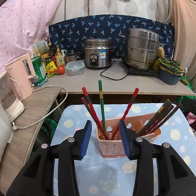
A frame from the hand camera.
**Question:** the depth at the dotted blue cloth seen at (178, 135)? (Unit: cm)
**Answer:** 27.3

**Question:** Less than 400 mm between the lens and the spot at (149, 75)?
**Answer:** no

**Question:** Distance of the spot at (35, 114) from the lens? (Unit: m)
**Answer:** 0.353

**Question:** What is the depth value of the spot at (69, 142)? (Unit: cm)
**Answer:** 7.2

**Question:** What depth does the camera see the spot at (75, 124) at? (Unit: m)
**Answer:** 0.396

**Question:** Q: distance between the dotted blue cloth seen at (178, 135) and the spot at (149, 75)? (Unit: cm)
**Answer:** 53.5

